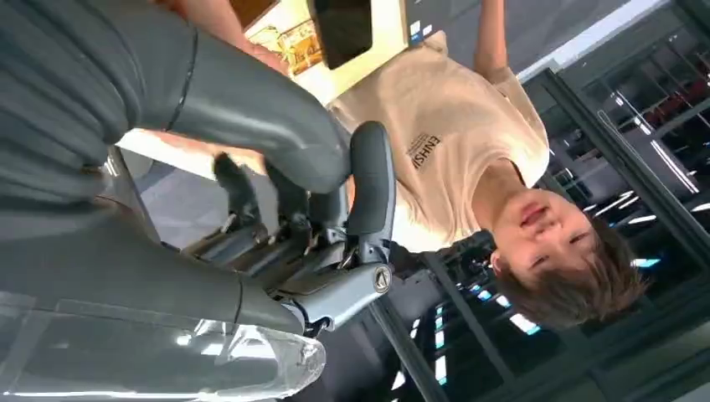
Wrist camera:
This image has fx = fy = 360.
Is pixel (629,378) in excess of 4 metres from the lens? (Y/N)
N
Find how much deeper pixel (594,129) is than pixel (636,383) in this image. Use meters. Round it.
0.4 metres
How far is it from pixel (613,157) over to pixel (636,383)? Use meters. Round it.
1.6 metres
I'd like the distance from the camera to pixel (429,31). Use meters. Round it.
0.6 metres
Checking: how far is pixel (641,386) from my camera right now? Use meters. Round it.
2.4 metres
